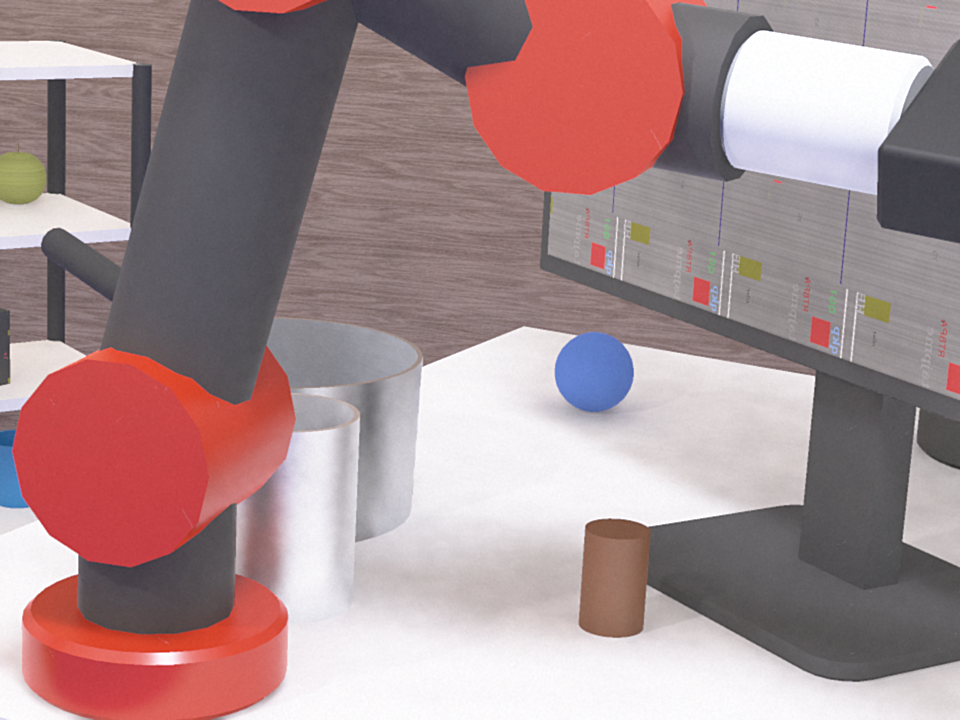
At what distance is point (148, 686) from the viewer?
0.955m

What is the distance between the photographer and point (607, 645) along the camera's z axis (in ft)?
3.564

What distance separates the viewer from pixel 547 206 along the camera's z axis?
137.1 cm

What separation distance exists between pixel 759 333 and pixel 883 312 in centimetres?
10.4

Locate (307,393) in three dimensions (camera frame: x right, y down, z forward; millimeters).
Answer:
(-96, 19, 1180)

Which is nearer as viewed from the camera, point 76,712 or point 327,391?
point 76,712

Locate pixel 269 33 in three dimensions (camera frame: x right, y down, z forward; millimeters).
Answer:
(-89, -137, 894)

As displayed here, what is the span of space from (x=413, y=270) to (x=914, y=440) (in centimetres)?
217.2

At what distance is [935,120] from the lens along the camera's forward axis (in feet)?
2.816

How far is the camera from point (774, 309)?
1.185 meters

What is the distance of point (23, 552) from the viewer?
1.175 m

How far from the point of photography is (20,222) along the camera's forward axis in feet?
7.387

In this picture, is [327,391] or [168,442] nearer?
[168,442]

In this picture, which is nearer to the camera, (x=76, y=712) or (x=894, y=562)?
(x=76, y=712)

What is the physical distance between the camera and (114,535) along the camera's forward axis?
37.40 inches

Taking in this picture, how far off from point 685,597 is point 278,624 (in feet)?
0.819

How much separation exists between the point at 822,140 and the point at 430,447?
577 mm
